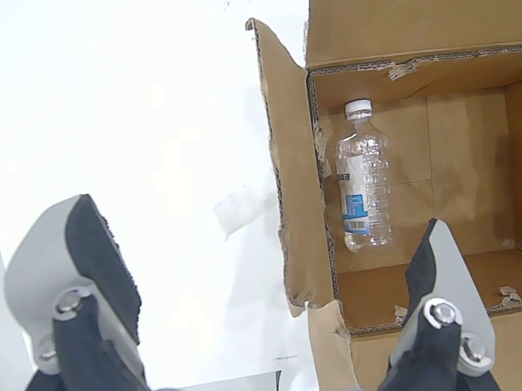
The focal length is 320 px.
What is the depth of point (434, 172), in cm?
43.2
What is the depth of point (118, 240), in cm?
43.2
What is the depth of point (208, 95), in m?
0.419
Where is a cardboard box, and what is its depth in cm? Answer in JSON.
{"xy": [483, 10], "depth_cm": 23.1}
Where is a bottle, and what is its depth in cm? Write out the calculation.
Location: (360, 152)
Edges: (337, 176), (387, 175)
Span in the image = √((387 - 337)² + (176 - 175)²) = 50 px
Physical span ≈ 5.9 cm
Distance from the camera = focal length · physical span / span in the image = 320 · 5.9 / 50 = 37.8 cm
